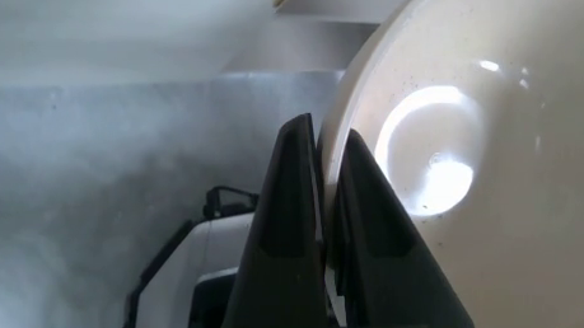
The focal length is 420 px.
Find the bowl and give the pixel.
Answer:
(519,148)

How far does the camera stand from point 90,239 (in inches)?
30.79

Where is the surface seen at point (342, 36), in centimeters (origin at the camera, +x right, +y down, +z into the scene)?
(11.2, -28.3, 90.7)

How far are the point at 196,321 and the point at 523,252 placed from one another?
1.901ft

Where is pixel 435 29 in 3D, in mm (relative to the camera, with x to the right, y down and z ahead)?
(49, -46, 141)

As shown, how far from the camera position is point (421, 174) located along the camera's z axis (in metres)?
0.176

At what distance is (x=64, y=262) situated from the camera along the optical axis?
2.500 feet

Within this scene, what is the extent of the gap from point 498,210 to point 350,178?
0.377ft

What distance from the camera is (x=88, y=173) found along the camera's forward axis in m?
0.768

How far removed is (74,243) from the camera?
30.20 inches

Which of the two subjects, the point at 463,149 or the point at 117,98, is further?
the point at 117,98

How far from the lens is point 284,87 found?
0.955m

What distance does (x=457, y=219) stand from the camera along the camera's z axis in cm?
18.1

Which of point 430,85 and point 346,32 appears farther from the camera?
point 346,32

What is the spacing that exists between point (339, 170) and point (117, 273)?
2.703 feet

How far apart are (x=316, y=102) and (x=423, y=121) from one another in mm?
837

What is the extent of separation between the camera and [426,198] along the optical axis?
7.03 inches
